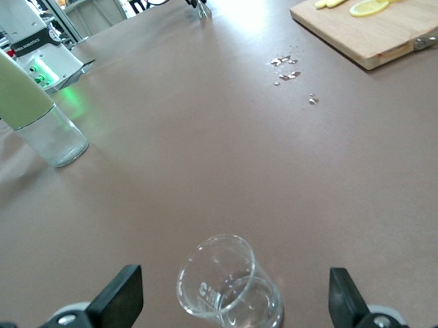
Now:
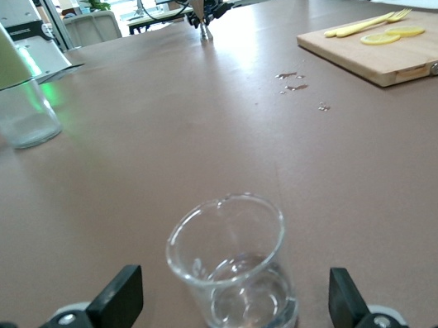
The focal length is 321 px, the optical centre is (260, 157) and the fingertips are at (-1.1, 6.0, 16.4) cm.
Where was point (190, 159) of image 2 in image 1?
[199, 169]
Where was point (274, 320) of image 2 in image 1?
[269, 313]
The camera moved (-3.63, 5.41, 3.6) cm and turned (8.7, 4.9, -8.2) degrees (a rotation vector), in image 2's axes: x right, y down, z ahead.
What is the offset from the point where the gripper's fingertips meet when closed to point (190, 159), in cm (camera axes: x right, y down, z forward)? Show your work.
Same point in image 1: (199, 169)
Lens distortion: small
With the camera's turn undone = (199, 169) rotated by (-8.7, -4.9, 8.2) degrees = (164, 208)
Parallax in y = 208 - 159 = 49 px
Pixels from centre = 208 - 157 = 51 px
Depth = (focal length × move down - pixels from centre × move ahead) / parallax = (321 × 5.41 - 51 × 3.6) / 49 = (1736.61 - 183.6) / 49 = 1553.01 / 49 = 31.7 cm
Right of the camera = (x - centre x) × depth / focal length = (190 - 260) × 31.7 / 321 = -6.9 cm
Down from the camera = (y - centre y) × depth / focal length = (159 - 157) × 31.7 / 321 = 0.2 cm
Offset = (right, down, depth) - fingertips = (-6.9, 0.2, 31.7) - (-1.1, 6.0, 16.4) = (-5.8, -5.8, 15.3) cm
Between the fingers? no
